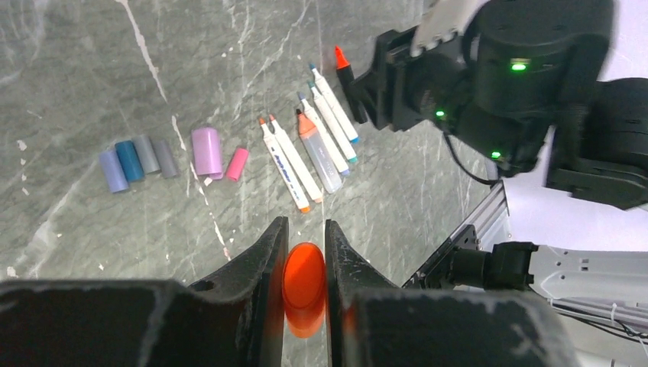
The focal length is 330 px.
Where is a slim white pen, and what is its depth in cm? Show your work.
Position in the image: (286, 145)
Edge pixels: (270, 117), (320, 202)
Size in the image = √((320 - 270)² + (202 - 117)²) = 99 px
Actual size ≈ 11.2 cm
Depth = focal length × actual size / size in the image = 330 × 11.2 / 99 = 37.3 cm
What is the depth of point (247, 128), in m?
0.329
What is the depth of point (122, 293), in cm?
3.4
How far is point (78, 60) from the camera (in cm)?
23.7
